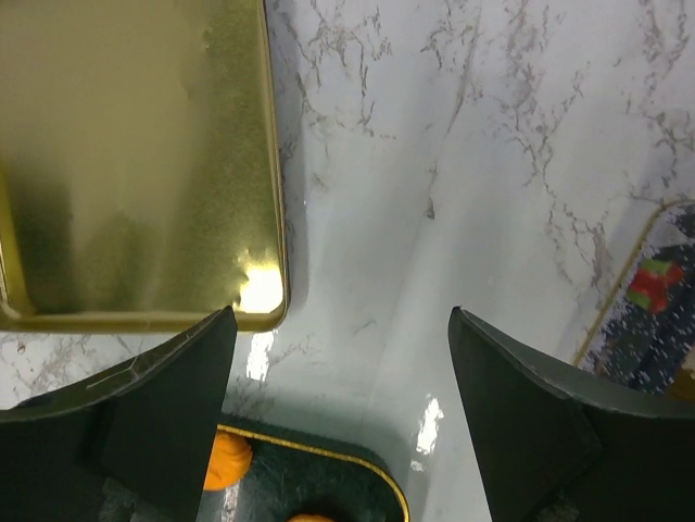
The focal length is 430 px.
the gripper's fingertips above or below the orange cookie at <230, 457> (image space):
above
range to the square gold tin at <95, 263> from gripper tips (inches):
6.1
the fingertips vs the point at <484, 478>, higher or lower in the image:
higher
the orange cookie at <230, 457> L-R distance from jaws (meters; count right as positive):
-0.055
